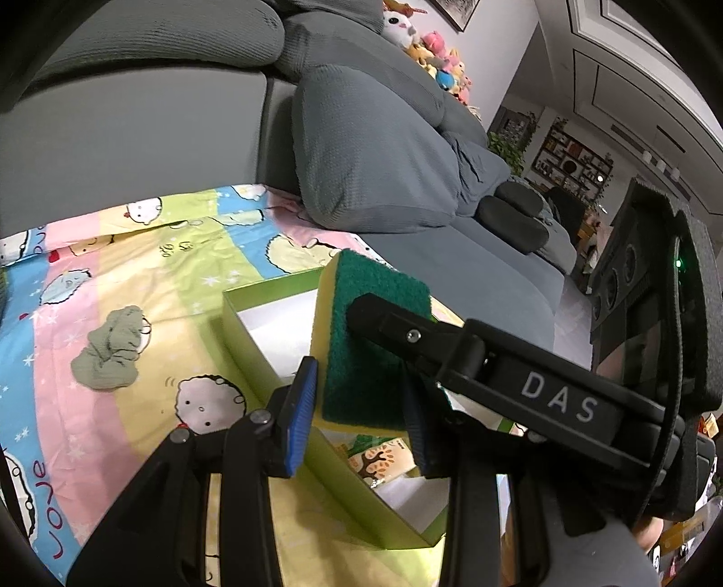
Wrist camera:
Query: How far is the spot at (557, 285) from me, looking through this camera? I need it in centimeters. Leave out the unit.
Result: 97.8
Query: Tell me the distance from the viewpoint to the spot at (221, 126). I need it in centimeters. Leave out the unit.
Result: 42.4
Query: What depth does the camera see the spot at (494, 444) at? I need it in centimeters. Leave out the unit.
Result: 6.6
